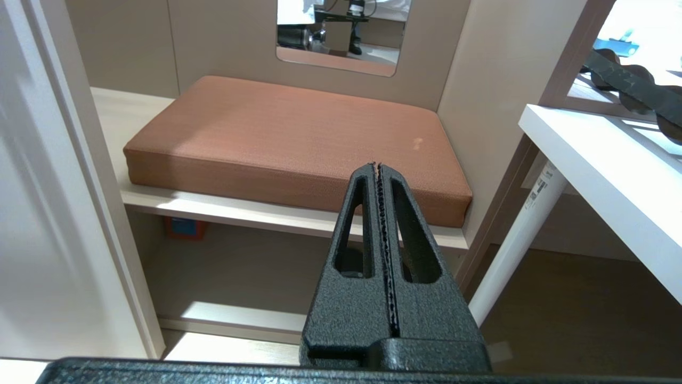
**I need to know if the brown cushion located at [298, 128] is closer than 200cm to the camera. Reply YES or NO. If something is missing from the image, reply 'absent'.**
YES.

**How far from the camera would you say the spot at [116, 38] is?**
93.4cm.

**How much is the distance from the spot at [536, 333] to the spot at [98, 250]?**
114.1cm.

